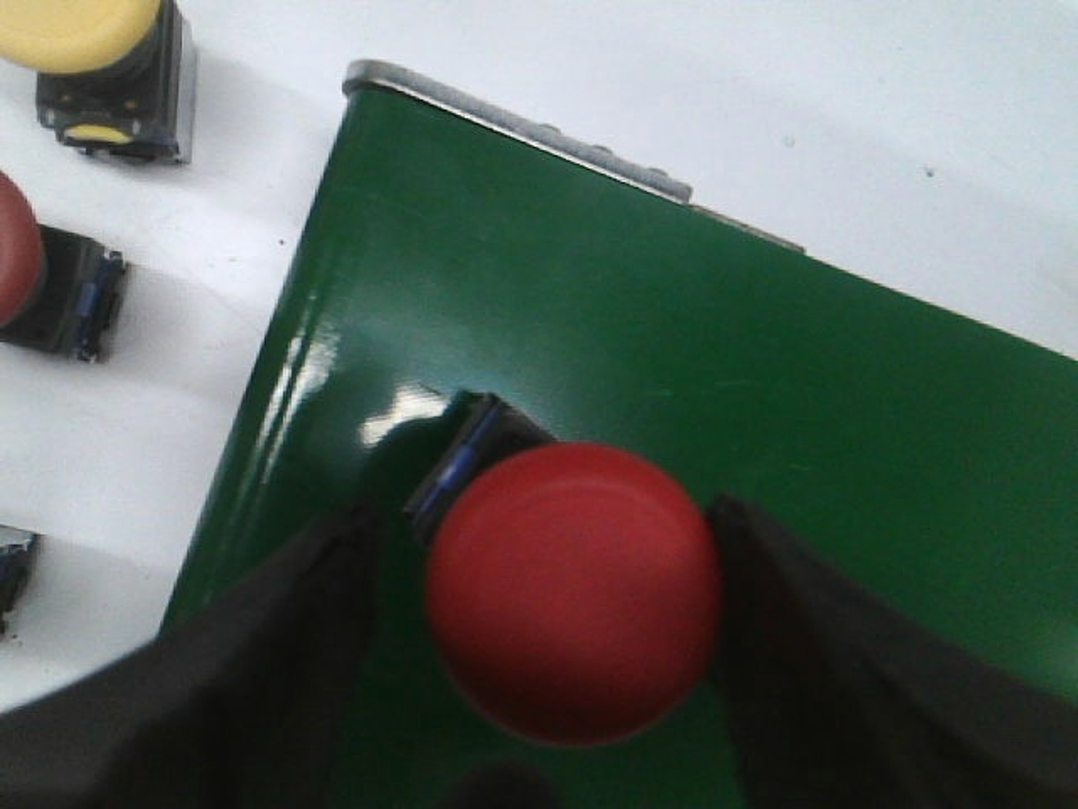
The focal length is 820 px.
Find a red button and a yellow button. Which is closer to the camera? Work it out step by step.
Red button: at (575, 589), depth ~ 11.2 cm
Yellow button: at (46, 34), depth ~ 16.0 cm
Comparison: 11.2 < 16.0
Closer: red button
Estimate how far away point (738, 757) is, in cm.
11.3
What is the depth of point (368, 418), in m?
0.17
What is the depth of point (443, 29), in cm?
25.5
